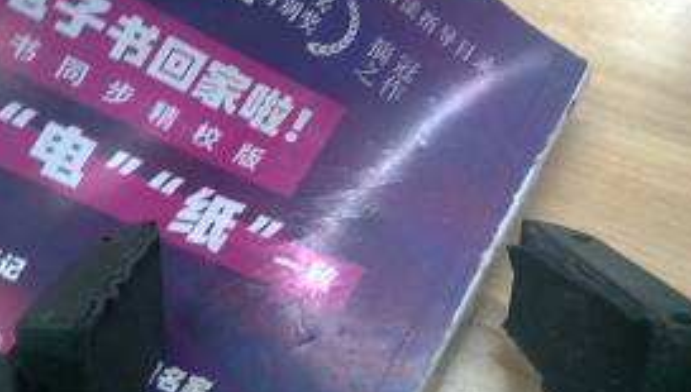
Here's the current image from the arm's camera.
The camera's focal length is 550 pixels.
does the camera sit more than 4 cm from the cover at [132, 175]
Yes
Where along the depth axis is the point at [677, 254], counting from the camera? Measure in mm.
About 119 mm
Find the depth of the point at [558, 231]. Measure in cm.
About 8.5 cm
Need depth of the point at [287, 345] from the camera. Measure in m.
About 0.102 m
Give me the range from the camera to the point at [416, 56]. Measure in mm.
About 128 mm
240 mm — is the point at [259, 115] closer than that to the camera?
Yes
